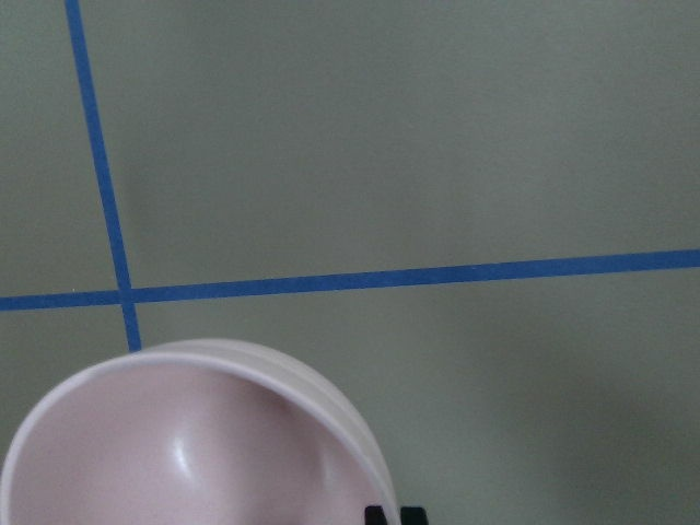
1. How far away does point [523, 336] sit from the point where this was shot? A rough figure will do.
0.30 metres
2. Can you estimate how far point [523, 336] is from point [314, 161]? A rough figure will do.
0.17 metres
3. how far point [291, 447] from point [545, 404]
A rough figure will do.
0.17 metres
